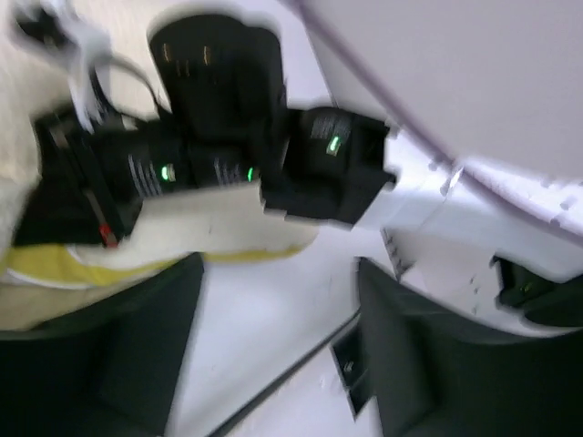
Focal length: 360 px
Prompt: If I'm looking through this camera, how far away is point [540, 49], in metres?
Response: It's 0.62 m away.

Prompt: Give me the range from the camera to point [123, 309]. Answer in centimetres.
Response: Somewhere near 9 cm.

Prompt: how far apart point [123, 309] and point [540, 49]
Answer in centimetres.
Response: Roughly 78 cm in a straight line.

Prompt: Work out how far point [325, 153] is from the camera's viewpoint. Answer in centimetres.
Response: Depth: 23 cm.

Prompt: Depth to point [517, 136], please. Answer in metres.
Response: Maybe 0.67 m.

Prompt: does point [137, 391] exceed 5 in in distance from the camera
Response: no

